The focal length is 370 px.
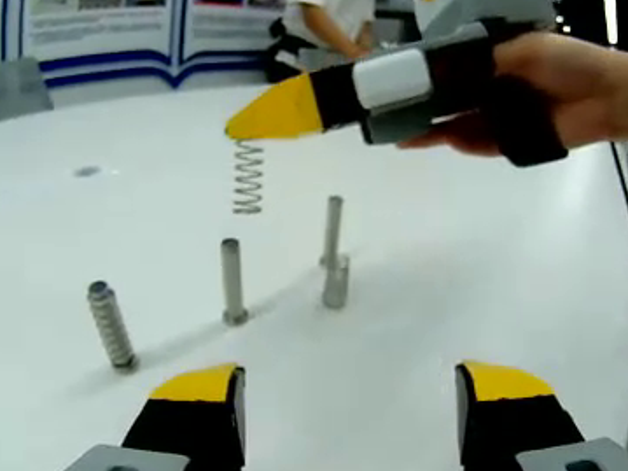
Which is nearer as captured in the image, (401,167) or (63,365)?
(63,365)

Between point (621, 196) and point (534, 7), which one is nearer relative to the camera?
point (534, 7)

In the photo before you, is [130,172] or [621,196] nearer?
[130,172]

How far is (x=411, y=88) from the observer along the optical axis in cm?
14.0

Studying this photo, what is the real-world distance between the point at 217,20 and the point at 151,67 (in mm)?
547

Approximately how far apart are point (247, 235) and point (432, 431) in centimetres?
23.1

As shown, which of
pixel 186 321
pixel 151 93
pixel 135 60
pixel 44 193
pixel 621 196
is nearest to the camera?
pixel 186 321

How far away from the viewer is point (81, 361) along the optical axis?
18.5 cm

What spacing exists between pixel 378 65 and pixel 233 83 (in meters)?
2.55

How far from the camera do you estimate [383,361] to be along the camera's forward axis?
21.5 centimetres

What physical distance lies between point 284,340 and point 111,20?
2.19 m

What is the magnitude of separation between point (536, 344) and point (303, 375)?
0.533 feet

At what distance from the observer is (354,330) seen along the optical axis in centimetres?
23.8

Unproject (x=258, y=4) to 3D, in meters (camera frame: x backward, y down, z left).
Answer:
(-2.203, -1.587, 0.422)

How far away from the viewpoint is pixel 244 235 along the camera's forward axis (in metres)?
0.34

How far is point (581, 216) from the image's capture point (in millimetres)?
426

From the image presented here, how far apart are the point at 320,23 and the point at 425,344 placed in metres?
1.37

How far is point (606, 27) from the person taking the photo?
3.20 metres

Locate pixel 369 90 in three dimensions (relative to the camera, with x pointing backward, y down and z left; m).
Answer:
(-0.145, -0.060, -0.023)

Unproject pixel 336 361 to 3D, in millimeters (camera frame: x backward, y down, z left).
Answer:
(-214, 76, -13)

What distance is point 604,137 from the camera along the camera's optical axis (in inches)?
5.89

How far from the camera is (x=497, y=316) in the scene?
0.824 ft

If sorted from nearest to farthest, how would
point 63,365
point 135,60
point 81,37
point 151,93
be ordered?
point 63,365 → point 81,37 → point 135,60 → point 151,93
